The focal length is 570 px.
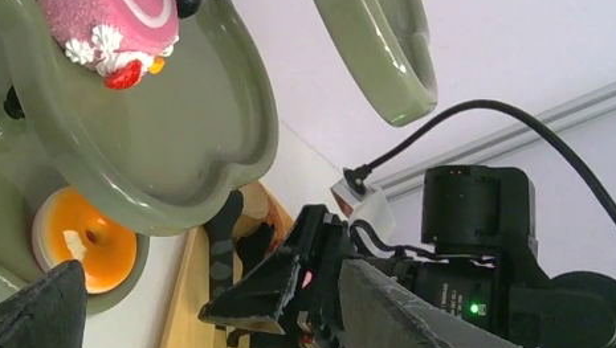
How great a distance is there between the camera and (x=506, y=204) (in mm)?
380

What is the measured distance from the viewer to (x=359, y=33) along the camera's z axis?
200 mm

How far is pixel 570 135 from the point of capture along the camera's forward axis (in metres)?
0.856

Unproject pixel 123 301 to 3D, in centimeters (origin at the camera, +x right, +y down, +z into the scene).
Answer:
(-13.1, 9.0, 38.5)

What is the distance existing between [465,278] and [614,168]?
0.531m

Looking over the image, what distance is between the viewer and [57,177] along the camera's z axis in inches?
14.55

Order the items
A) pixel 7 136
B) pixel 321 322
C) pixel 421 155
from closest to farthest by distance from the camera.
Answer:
pixel 7 136, pixel 321 322, pixel 421 155

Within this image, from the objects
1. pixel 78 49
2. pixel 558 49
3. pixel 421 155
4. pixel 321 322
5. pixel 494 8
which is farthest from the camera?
pixel 421 155

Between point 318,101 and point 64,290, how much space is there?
65.6 cm

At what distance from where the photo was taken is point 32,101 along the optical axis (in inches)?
8.10

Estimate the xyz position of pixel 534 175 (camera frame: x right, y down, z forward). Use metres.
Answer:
(0.312, 0.004, 0.858)

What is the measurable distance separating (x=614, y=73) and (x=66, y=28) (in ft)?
2.544

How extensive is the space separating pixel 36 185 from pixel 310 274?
20.0 centimetres

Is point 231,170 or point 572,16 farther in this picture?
point 572,16

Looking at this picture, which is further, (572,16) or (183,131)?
(572,16)

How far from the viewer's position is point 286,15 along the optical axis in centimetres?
63.3

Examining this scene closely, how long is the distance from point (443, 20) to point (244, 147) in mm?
413

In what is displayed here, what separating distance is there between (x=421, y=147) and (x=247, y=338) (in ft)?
1.668

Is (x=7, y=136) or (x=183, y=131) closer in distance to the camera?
(x=183, y=131)

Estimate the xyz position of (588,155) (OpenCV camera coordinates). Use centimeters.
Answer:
(37.2, -2.3, 83.3)

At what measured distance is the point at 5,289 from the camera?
29.5 cm

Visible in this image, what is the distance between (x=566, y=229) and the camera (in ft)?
2.644

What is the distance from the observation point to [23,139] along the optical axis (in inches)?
13.82
